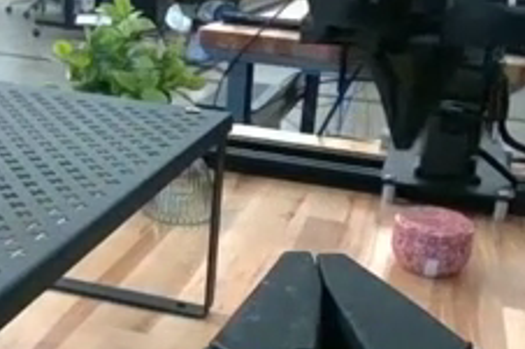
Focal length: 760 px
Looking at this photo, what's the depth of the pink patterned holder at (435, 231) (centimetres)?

The depth is 58.9 centimetres.

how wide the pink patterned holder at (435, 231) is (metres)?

It's about 0.061 metres across.

